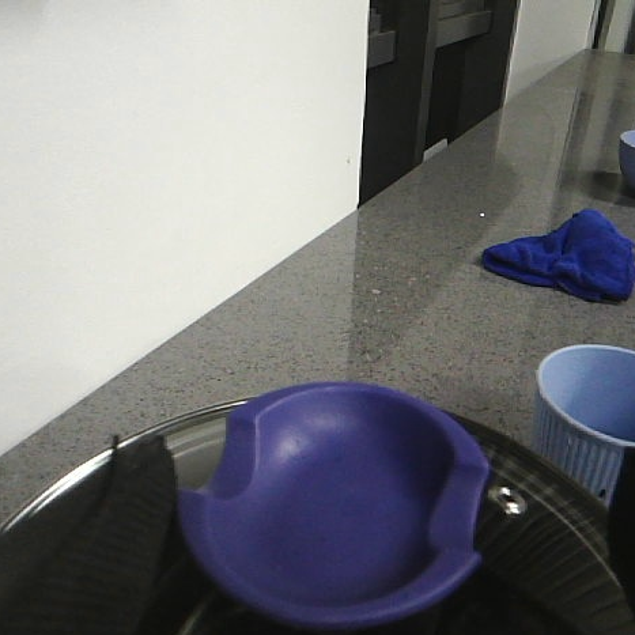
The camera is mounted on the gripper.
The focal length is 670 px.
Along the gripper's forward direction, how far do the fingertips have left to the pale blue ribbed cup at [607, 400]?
It's 0.223 m.
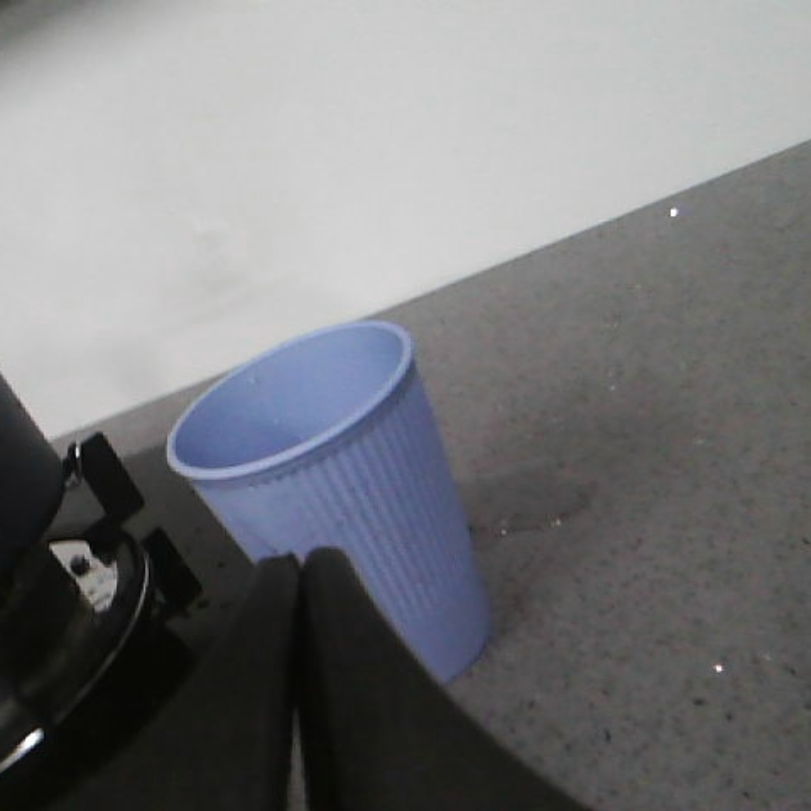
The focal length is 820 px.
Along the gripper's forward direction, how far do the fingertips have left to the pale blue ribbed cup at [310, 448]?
It's 0.095 m.
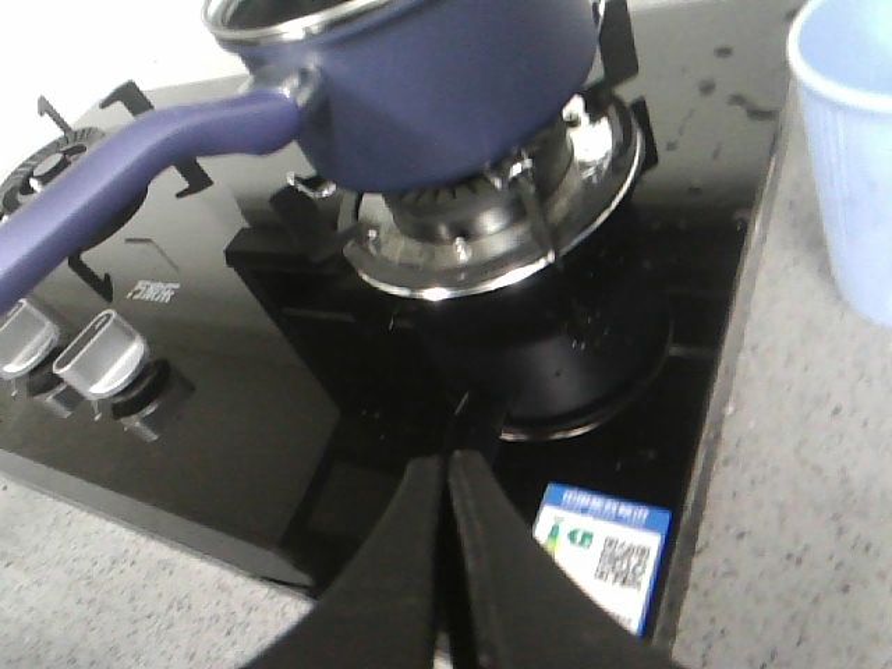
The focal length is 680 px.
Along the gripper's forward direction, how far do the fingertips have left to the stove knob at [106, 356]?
It's 0.257 m.
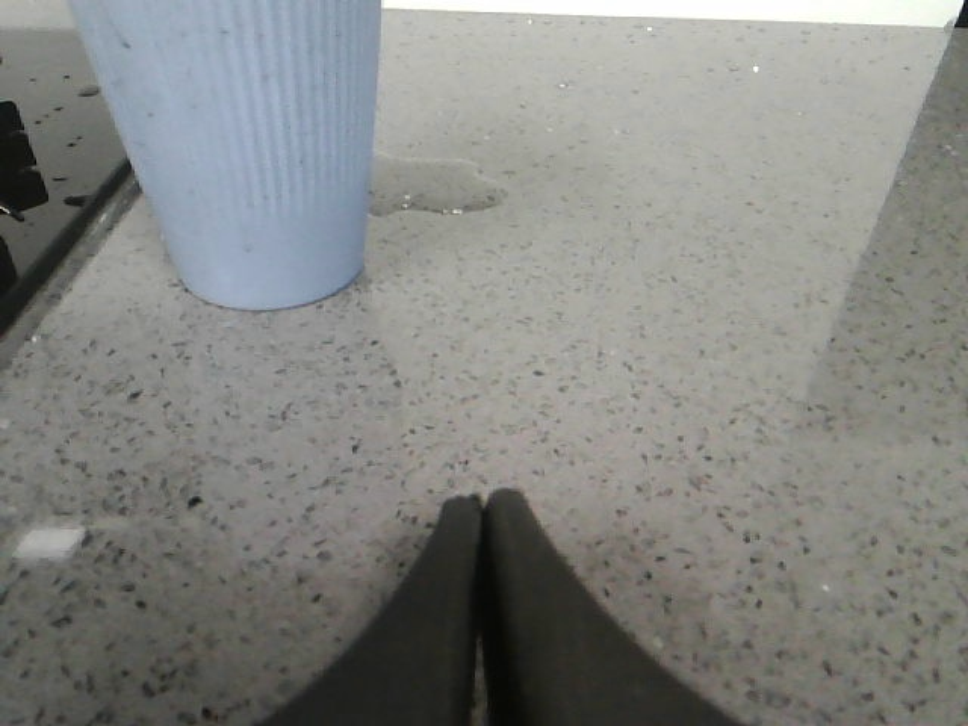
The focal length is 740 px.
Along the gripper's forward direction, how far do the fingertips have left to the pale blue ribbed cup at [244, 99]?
It's 0.080 m.
